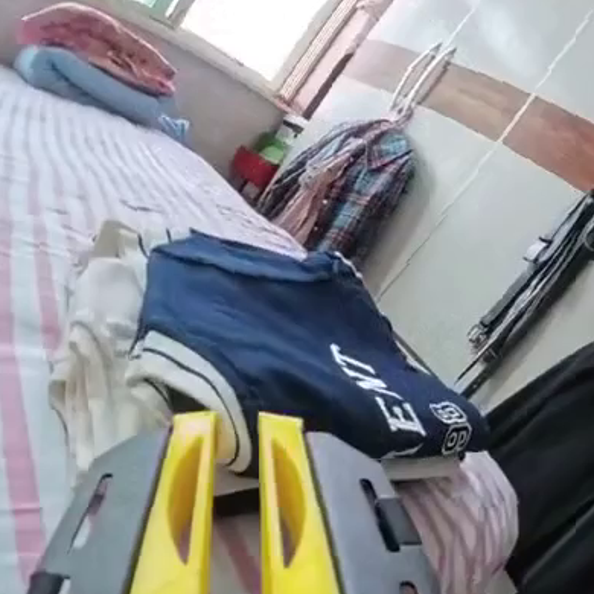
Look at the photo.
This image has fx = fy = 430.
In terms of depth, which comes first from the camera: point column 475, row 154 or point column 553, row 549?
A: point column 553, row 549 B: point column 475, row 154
A
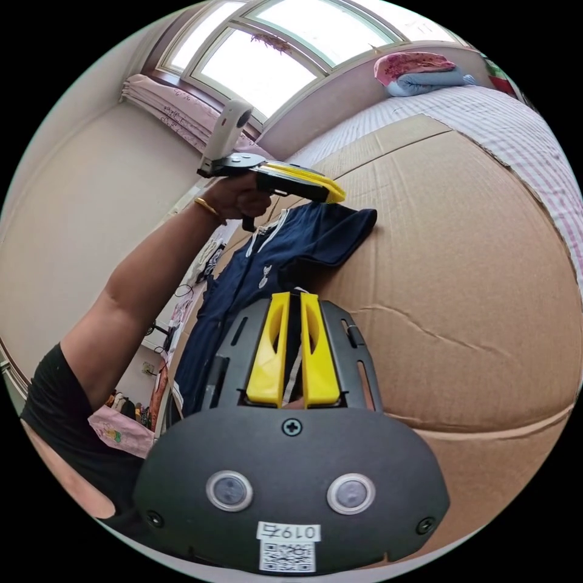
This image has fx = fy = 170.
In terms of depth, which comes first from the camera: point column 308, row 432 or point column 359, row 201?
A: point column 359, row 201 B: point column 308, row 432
B
